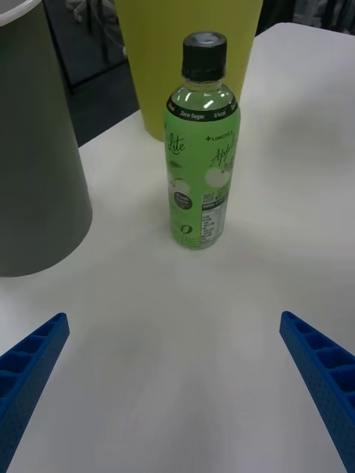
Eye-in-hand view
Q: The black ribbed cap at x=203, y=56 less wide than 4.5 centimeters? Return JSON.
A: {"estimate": true}
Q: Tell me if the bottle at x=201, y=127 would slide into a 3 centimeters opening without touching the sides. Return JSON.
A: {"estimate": false}
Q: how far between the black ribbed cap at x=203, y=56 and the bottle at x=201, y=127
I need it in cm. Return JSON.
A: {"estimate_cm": 4.5}
